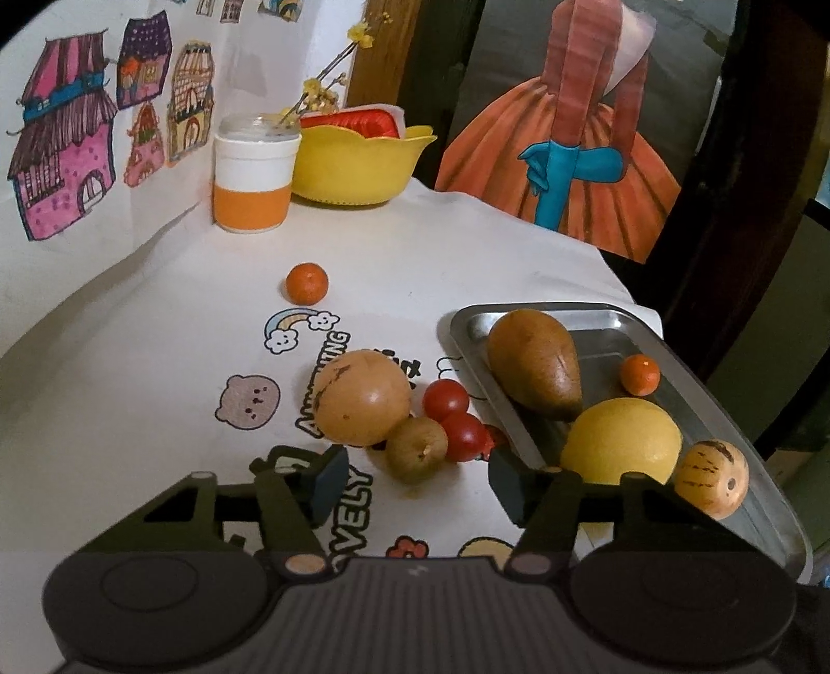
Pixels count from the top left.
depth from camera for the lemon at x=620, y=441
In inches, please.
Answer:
6.1 inches
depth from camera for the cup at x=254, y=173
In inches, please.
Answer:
11.5 inches
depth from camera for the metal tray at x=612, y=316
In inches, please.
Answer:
12.8 inches
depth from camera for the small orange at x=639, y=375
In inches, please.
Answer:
9.7 inches
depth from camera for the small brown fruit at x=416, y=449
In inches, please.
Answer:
6.3 inches
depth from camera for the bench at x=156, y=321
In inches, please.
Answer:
8.2 inches
